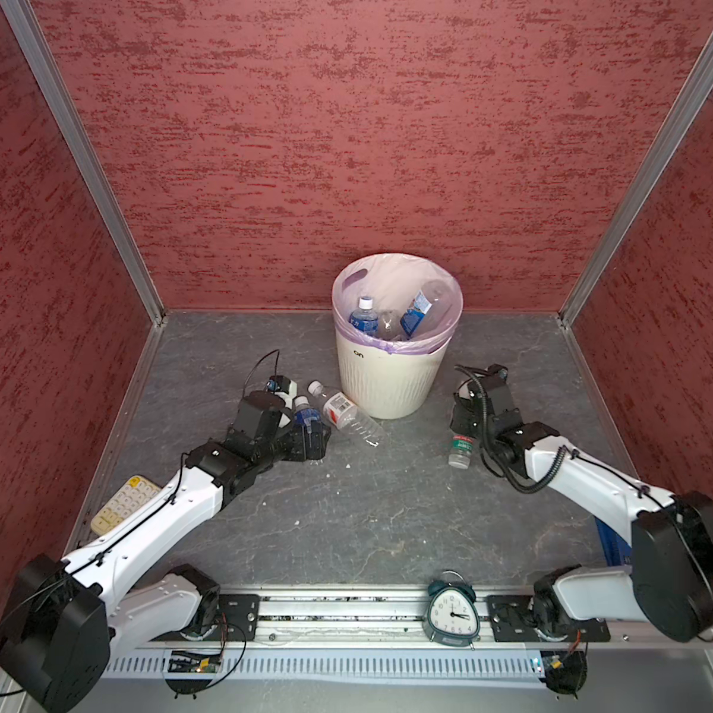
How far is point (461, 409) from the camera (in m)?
0.81
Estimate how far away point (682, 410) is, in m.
0.85
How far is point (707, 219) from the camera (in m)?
0.80
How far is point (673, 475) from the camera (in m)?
0.88
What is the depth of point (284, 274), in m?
1.17
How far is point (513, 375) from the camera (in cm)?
110.0
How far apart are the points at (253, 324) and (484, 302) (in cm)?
66.7
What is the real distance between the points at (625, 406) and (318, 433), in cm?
77.5
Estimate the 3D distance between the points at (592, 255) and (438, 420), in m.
0.59
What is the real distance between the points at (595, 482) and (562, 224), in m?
0.73
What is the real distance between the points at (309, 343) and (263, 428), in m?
0.56
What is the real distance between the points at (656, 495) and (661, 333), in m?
0.59
